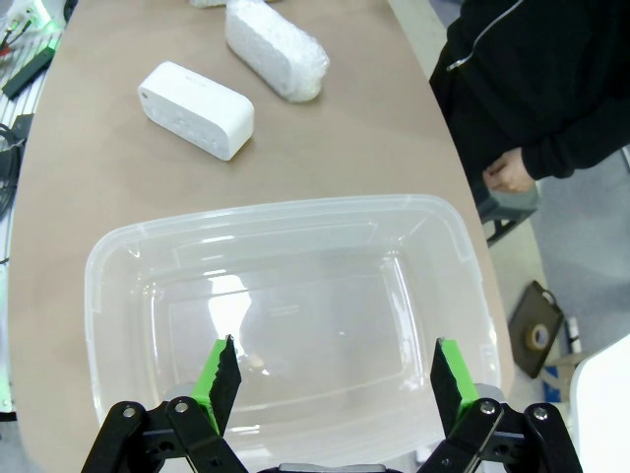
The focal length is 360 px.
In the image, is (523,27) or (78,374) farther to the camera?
(523,27)

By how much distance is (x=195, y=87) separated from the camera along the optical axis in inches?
13.54

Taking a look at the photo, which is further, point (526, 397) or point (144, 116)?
point (526, 397)

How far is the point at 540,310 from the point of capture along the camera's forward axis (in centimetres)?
141.2

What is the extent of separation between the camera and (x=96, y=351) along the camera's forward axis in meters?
0.228

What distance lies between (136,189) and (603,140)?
2.215 feet

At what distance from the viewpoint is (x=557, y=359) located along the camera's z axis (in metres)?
1.323

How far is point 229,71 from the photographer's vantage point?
0.445m

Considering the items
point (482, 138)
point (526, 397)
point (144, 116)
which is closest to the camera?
point (144, 116)

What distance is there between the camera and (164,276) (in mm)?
340

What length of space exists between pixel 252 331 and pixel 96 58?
463 mm

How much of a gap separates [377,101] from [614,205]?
7.774ft

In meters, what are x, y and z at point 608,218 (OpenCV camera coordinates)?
(1.904, -0.165, 1.768)

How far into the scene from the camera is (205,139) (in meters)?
0.374

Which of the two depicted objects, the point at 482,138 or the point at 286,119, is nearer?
the point at 286,119

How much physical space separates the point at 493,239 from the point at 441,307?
120.2cm

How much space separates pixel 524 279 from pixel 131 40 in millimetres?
1706

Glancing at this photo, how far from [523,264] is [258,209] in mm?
1602

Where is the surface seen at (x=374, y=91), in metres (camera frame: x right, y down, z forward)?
(0.084, -0.218, 0.477)

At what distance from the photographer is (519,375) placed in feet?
4.291

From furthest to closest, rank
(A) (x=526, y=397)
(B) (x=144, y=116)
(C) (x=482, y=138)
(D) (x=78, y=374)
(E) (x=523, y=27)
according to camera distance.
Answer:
(A) (x=526, y=397)
(C) (x=482, y=138)
(E) (x=523, y=27)
(B) (x=144, y=116)
(D) (x=78, y=374)

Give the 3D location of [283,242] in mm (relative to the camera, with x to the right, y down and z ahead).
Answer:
(-31, -1, 339)

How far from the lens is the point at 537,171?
1.794 ft
